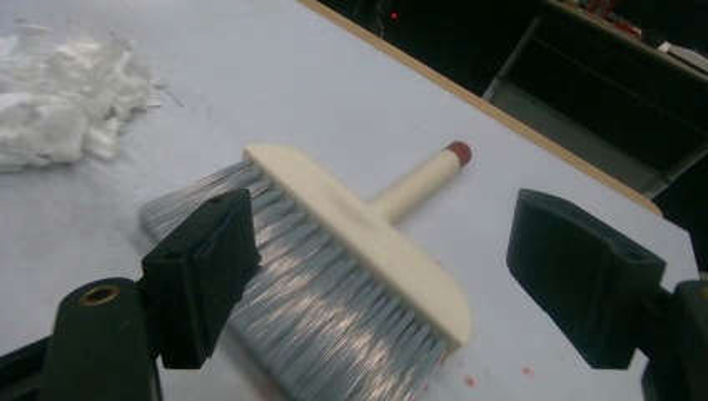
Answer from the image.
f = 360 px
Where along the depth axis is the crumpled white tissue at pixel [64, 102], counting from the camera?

21.4 cm

